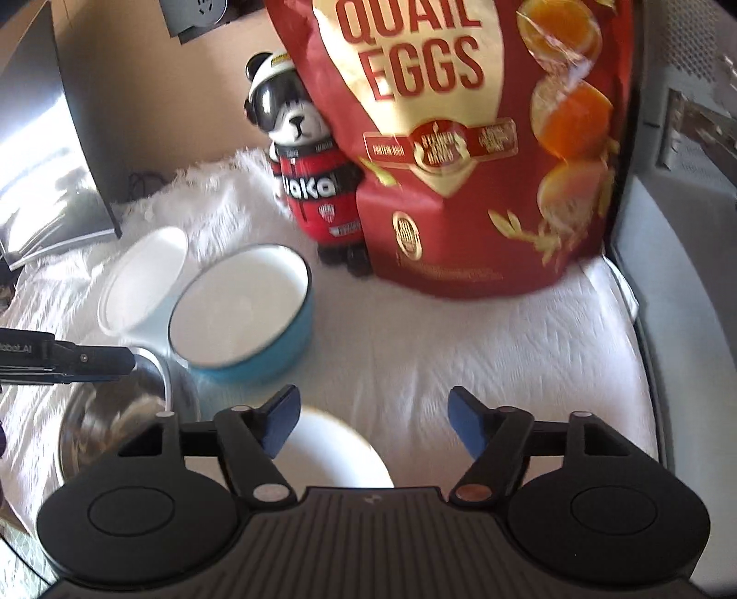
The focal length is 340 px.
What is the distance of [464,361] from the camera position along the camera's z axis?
0.921 ft

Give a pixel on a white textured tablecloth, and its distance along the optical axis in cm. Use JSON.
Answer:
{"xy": [460, 349], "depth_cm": 28.8}

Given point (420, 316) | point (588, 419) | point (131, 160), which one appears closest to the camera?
point (588, 419)

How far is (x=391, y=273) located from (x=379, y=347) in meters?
0.081

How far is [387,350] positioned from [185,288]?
0.209 meters

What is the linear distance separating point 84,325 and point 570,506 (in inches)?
21.97

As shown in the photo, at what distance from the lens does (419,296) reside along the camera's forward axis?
1.103 ft

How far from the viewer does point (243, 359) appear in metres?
0.234

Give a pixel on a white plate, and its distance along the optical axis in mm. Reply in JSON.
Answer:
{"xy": [341, 453], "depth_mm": 199}

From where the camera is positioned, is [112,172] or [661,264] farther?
[112,172]

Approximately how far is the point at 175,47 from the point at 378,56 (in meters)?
0.346

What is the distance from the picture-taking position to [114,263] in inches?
16.26

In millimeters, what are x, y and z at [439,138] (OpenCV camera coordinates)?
(44, -113, 203)

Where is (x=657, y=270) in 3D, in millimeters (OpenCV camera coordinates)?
(224, -32, 200)

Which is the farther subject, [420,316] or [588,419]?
[420,316]

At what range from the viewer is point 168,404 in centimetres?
23.1

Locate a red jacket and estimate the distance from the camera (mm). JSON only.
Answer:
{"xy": [313, 184], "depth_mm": 281}

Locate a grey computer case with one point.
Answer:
(681,184)

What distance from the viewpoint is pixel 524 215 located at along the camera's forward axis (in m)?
0.243

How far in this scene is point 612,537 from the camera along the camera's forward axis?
1.45 inches

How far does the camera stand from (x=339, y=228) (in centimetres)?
31.3
